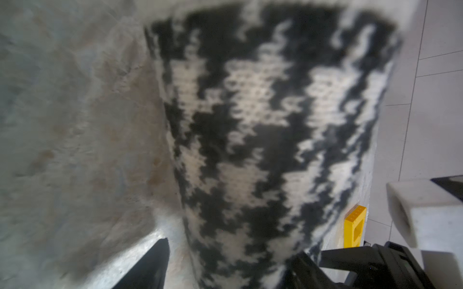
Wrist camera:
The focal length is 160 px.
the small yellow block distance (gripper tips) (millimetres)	373
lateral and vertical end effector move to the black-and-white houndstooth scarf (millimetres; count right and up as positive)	[+13, +86]
